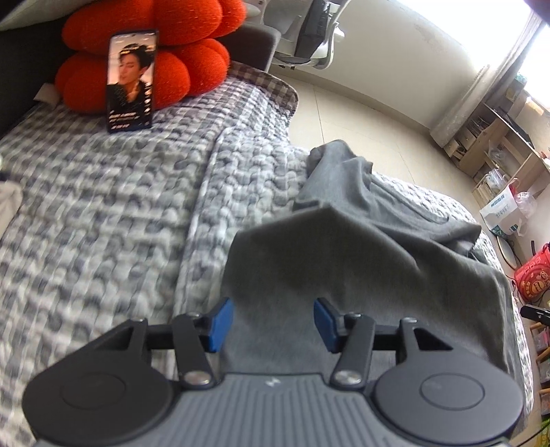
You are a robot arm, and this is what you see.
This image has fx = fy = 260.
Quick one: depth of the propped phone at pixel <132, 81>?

26.4 cm

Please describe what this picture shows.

A gripper is positioned over a bed on which a crumpled dark grey cloth is spread across a patterned cover, with a phone standing near puffy red-orange cushioning and a tiled floor visible beyond.

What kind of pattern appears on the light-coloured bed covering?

It bears a repeating pattern of small, pale, elongated marks on a grey background.

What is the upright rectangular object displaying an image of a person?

It is a mobile phone.

